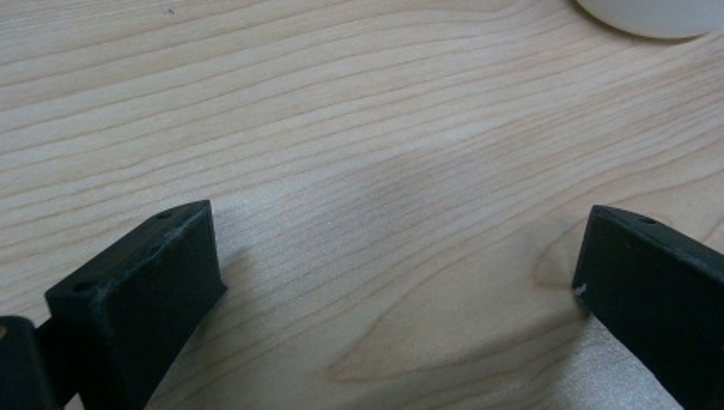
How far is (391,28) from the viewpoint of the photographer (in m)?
0.135

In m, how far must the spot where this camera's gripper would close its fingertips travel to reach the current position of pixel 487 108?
0.050

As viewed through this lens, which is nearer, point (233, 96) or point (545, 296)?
point (545, 296)

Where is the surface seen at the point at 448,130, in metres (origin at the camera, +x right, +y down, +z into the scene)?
(0.027, -0.024, 0.117)

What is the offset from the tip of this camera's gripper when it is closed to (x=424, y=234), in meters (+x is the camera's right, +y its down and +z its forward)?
(0.008, 0.001, -0.011)

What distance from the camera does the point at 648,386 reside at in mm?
87

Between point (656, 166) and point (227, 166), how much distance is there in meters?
0.130

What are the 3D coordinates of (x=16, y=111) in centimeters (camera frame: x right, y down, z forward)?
(-11.2, -3.0, 11.9)

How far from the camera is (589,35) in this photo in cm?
13.4

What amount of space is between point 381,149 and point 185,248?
6.4 centimetres

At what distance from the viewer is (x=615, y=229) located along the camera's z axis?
74mm

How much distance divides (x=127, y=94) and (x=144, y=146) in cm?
2.3

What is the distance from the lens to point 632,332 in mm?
72

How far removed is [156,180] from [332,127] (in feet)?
0.180

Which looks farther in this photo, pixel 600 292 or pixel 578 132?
pixel 578 132

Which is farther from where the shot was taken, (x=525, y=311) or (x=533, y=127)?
(x=533, y=127)

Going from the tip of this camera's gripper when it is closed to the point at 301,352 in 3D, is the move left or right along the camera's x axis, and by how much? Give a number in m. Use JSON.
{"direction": "left", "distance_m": 0.024}

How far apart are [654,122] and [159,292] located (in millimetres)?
147

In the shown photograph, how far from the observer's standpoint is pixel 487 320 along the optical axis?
9.3 cm

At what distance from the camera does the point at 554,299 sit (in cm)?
9.5

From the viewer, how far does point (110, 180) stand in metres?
0.109

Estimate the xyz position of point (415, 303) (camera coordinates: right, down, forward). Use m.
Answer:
(0.014, 0.025, 0.095)

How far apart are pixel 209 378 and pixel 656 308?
95mm

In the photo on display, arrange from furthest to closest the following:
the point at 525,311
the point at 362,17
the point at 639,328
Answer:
the point at 362,17
the point at 525,311
the point at 639,328

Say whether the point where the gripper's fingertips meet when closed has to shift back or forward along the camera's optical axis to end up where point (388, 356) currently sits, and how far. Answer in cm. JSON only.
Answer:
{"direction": "back", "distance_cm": 2.4}

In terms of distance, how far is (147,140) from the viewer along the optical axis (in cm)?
11.5

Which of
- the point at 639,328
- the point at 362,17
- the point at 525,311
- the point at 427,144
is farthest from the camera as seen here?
the point at 362,17
